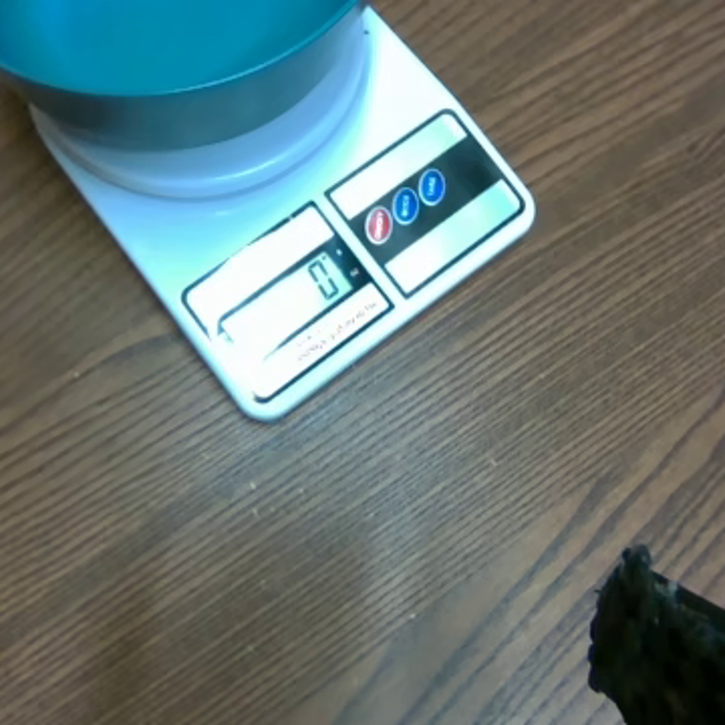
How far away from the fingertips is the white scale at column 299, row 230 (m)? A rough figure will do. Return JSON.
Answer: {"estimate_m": 0.19}
